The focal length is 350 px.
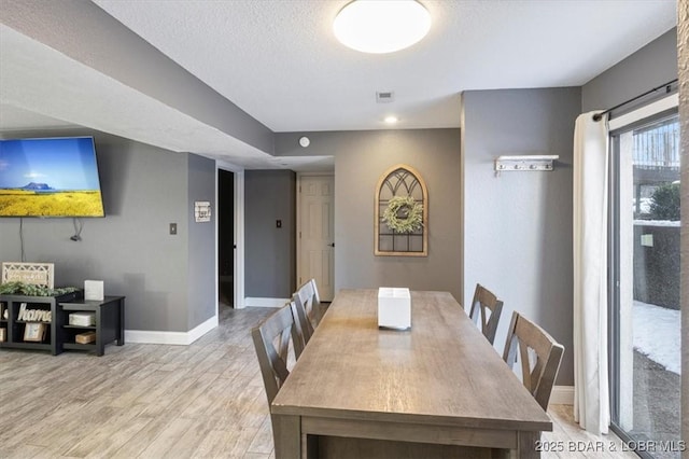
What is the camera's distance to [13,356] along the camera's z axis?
344cm

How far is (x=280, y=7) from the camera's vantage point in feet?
5.25

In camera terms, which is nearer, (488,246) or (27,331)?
(488,246)

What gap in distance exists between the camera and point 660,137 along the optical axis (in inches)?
76.0

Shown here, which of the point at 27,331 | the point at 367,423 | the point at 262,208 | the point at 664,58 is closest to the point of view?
the point at 367,423

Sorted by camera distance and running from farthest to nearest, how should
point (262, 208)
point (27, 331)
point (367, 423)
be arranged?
1. point (262, 208)
2. point (27, 331)
3. point (367, 423)

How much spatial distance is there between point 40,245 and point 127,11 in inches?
137

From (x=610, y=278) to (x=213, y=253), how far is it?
389cm

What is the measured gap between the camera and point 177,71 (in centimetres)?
218

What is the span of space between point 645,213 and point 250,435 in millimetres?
2755

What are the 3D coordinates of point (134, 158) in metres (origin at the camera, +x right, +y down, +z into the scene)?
(-2.24, -0.75, 3.71)

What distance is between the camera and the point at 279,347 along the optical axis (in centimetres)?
163

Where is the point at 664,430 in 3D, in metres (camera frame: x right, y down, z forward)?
(1.79, 1.12, 1.94)

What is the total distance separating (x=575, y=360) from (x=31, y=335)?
16.0 feet

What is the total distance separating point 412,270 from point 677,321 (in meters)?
2.26

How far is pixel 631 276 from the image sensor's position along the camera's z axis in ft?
7.22

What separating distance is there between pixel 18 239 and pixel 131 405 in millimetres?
2786

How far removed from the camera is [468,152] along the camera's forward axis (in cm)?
267

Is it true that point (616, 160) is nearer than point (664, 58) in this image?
No

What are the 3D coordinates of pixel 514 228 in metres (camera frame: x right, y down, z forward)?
(1.27, 0.00, 2.62)

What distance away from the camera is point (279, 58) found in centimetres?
213

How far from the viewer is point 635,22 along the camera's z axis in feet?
5.73

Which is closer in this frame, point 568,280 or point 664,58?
point 664,58
